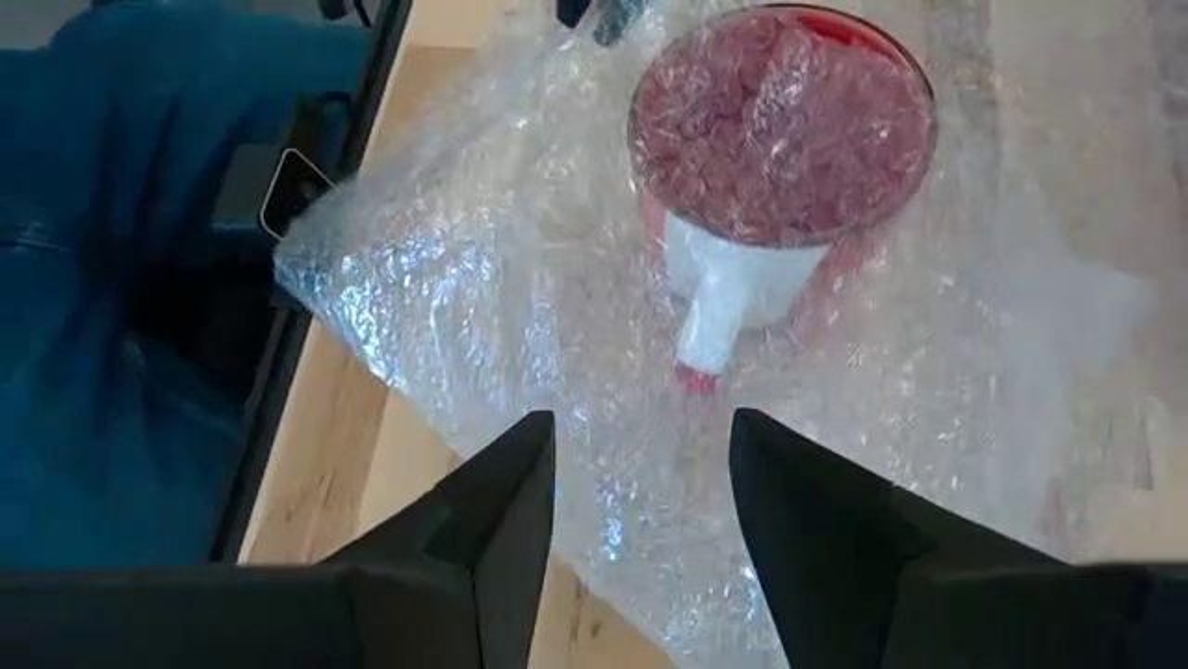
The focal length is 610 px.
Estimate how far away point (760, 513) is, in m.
0.091
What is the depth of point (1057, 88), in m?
0.282
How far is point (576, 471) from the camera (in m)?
0.242
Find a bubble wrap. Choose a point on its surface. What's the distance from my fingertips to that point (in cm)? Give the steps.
Where the fingertips would meet: at (651, 440), depth ~ 10.9 cm
Bubble wrap: at (472, 261), depth ~ 27.7 cm
Forward = object depth - fingertip depth = 27.7 - 10.9 = 16.8 cm
Right of the fingertips ~ -6.6 cm
Down from the fingertips ~ -5.3 cm
Straight-line distance = sqrt(forward**2 + right**2 + down**2) = sqrt(16.8**2 + (-6.6)**2 + (-5.3)**2) = 18.8 cm
